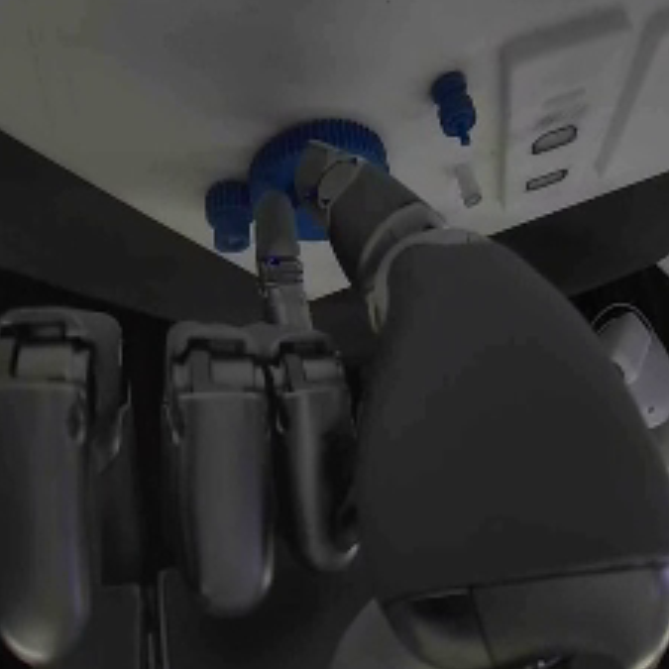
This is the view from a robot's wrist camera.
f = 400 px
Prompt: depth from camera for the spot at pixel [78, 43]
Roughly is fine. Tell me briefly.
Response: About 3 in from the camera.

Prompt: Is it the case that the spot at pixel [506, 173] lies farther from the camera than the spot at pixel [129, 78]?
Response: Yes.

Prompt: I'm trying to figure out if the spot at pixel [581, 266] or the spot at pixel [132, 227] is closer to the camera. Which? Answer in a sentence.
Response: The spot at pixel [132, 227] is closer.

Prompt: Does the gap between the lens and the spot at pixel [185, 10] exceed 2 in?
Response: Yes.

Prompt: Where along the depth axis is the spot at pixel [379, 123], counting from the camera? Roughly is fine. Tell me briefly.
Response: Close to 6 in.

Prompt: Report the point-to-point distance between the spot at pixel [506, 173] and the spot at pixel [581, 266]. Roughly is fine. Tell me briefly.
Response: ~13 in

